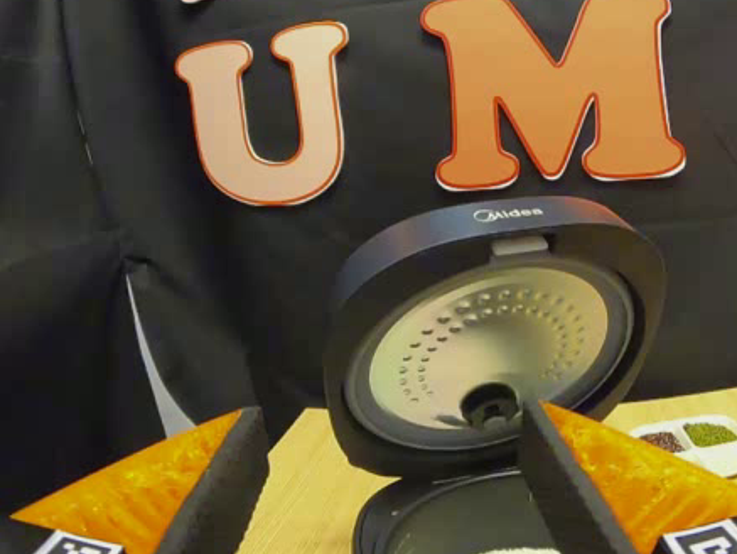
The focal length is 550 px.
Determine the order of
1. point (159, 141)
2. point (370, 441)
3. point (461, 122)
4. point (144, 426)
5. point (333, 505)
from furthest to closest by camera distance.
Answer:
point (144, 426) → point (159, 141) → point (461, 122) → point (333, 505) → point (370, 441)

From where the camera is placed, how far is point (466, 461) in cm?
41.1

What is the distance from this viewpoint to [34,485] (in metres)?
0.725

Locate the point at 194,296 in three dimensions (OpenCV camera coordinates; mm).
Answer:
(-343, 53, 1035)

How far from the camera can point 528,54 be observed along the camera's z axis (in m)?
0.641

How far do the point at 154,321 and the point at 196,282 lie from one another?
0.154 meters

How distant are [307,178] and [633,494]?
75.3 centimetres

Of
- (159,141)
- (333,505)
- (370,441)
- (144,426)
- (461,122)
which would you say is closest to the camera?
(370,441)

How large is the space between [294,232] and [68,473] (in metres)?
0.655

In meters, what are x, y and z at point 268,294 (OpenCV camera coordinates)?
(-0.172, 0.038, 0.928)

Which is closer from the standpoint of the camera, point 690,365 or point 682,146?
point 682,146

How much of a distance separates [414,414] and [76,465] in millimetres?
763

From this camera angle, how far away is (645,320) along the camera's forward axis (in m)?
0.326

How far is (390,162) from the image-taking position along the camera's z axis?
2.465 ft

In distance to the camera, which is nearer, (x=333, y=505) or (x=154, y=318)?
(x=333, y=505)

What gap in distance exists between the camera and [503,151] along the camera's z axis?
69.7 centimetres

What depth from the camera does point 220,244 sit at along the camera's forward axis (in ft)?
3.136

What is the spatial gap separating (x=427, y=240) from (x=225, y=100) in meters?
0.654

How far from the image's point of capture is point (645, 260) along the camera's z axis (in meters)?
0.291

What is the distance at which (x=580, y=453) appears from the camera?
0.401 ft

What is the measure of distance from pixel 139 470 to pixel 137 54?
0.970m

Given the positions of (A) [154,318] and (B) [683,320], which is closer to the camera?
(B) [683,320]

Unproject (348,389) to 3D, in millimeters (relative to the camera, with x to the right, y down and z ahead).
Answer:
(-14, 87, 358)
